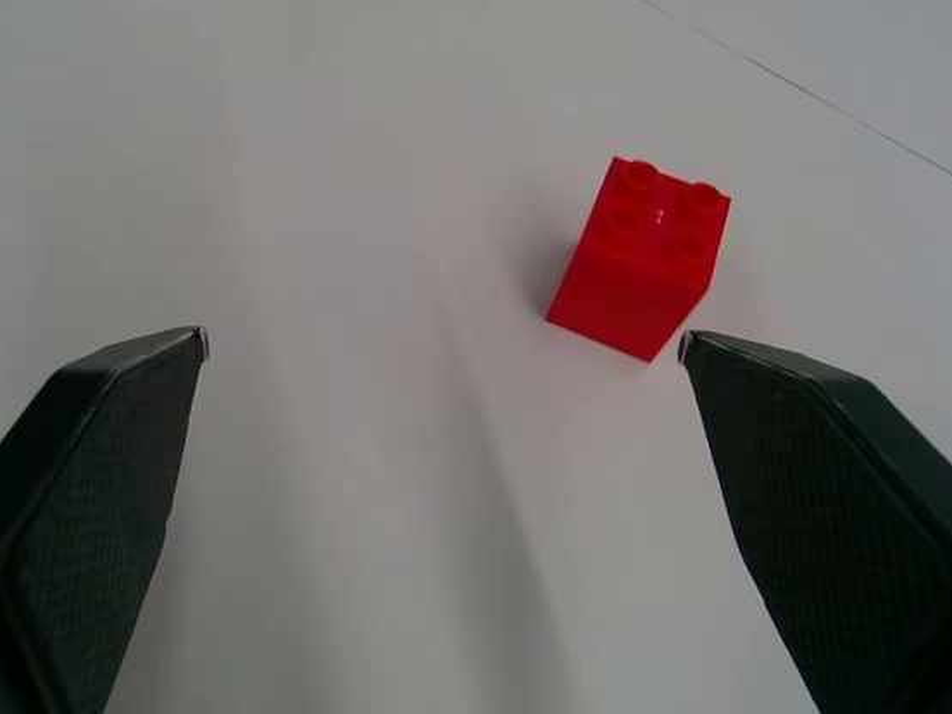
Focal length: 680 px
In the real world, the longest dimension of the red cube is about 4cm.
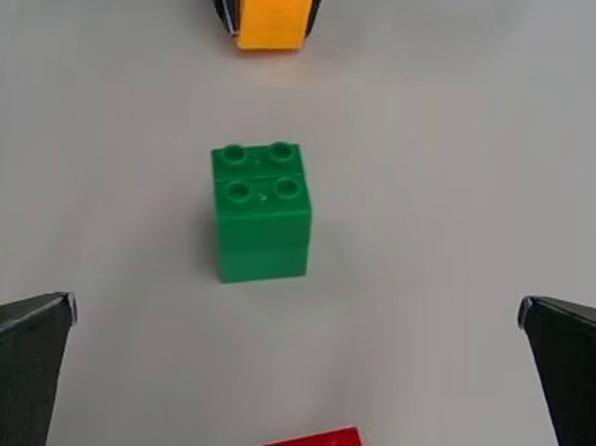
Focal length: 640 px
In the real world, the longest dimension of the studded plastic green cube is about 4cm.
